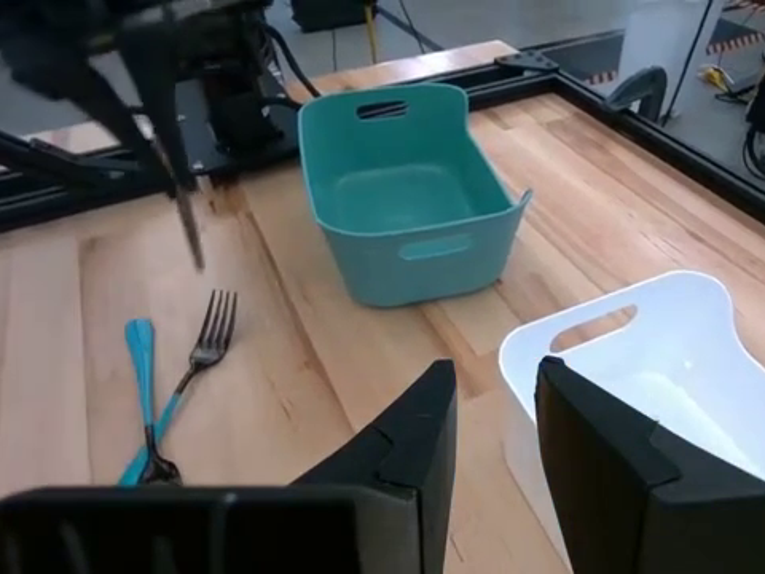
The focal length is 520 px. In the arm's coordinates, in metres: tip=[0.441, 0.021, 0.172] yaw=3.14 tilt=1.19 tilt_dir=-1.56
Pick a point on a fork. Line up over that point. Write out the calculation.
Fork: at (209, 351)
Spot straight below the gripper: below the image
Error right in the image ≈ -0.175 m
Error up in the image ≈ 0.156 m
Image right, in the arm's axes = (cos(yaw), sin(yaw)) = (cos(3.14), sin(3.14)) = (-1.000, 0.002)
Image up, in the arm's axes = (-sin(yaw), cos(yaw)) = (-0.002, -1.000)
Move = error right * image right + error up * image up = -0.175 * (-1.000, 0.002) + 0.156 * (-0.002, -1.000) = (0.175, -0.156) m
New position = tip + move = (0.441, 0.021) + (0.175, -0.156) = (0.616, -0.135) m
Length of the move = sqrt(0.175^2 + (-0.156)^2) = 0.234 m
Lined up before moving (within 0.02 m)? 0.234 >= 0.02, so no
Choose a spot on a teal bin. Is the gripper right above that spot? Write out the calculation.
Teal bin: at (400, 206)
Spot straight below the gripper: below the image
Error right in the image ≈ -0.061 m
Error up in the image ≈ 0.322 m
Image right, in the arm's axes = (cos(yaw), sin(yaw)) = (cos(3.14), sin(3.14)) = (-1.000, 0.002)
Image up, in the arm's axes = (-sin(yaw), cos(yaw)) = (-0.002, -1.000)
Move = error right * image right + error up * image up = -0.061 * (-1.000, 0.002) + 0.322 * (-0.002, -1.000) = (0.060, -0.322) m
New position = tip + move = (0.441, 0.021) + (0.060, -0.322) = (0.501, -0.301) m
Length of the move = sqrt(0.060^2 + (-0.322)^2) = 0.328 m
Lined up (within 0.02 m)? 0.328 >= 0.02, so no
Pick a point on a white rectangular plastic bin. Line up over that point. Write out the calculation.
White rectangular plastic bin: at (673, 364)
Spot straight below the gripper: below the image
Error right in the image ≈ 0.124 m
Error up in the image ≈ 0.137 m
Image right, in the arm's axes = (cos(yaw), sin(yaw)) = (cos(3.14), sin(3.14)) = (-1.000, 0.002)
Image up, in the arm's axes = (-sin(yaw), cos(yaw)) = (-0.002, -1.000)
Move = error right * image right + error up * image up = 0.124 * (-1.000, 0.002) + 0.137 * (-0.002, -1.000) = (-0.124, -0.137) m
New position = tip + move = (0.441, 0.021) + (-0.124, -0.137) = (0.317, -0.116) m
Length of the move = sqrt((-0.124)^2 + (-0.137)^2) = 0.185 m
Lined up before moving (within 0.02 m)? 0.185 >= 0.02, so no
